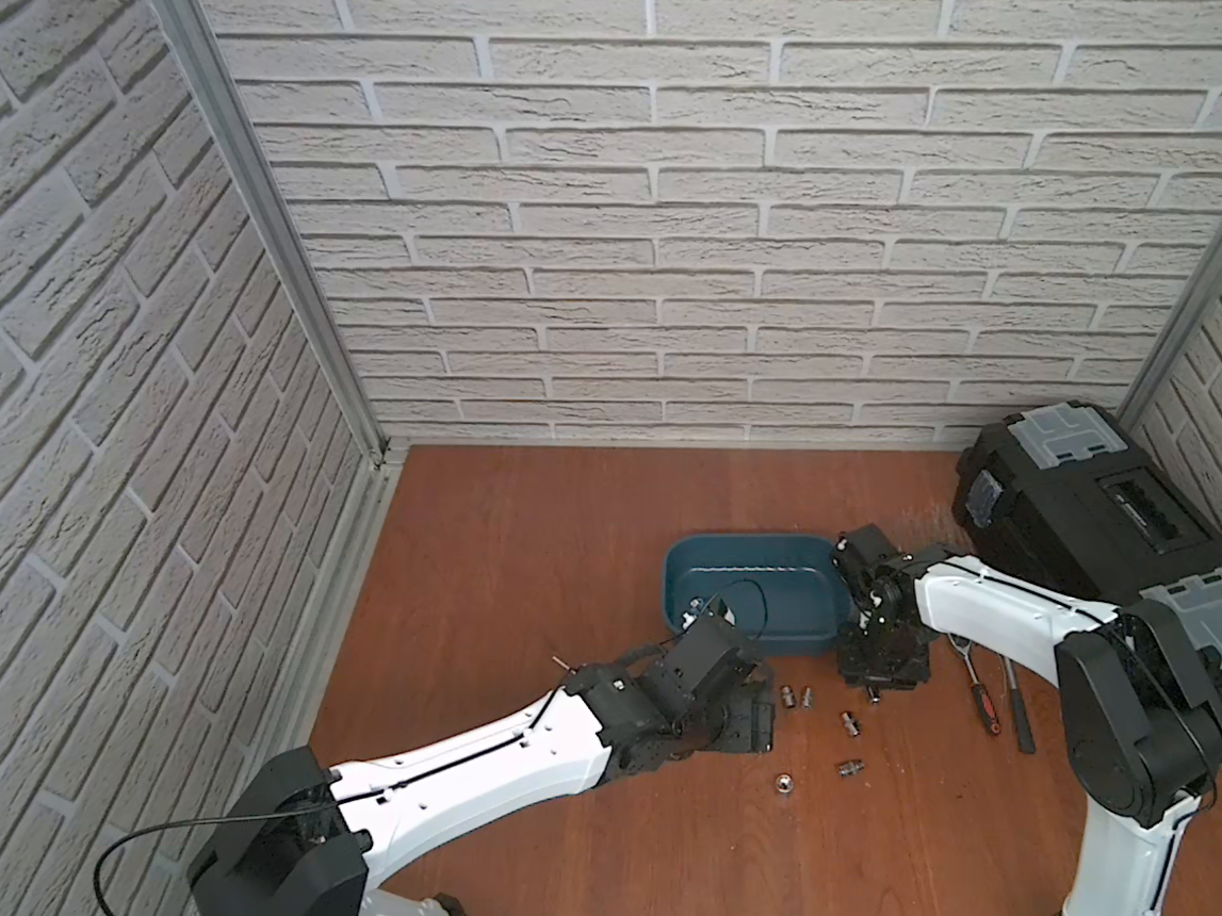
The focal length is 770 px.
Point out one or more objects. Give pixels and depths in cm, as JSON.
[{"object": "black grey toolbox", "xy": [1056, 499], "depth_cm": 94.8}, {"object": "teal plastic storage box", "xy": [797, 587], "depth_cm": 107.8}]
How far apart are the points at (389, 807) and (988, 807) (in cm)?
68.1
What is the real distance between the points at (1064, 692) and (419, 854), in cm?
44.0
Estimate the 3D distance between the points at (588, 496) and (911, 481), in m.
0.499
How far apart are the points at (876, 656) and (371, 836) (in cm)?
55.5
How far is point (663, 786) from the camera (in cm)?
88.8
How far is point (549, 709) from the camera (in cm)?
54.6
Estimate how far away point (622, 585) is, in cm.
107.2
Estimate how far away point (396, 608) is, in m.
1.049
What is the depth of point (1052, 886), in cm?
82.5
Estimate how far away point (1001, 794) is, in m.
0.886
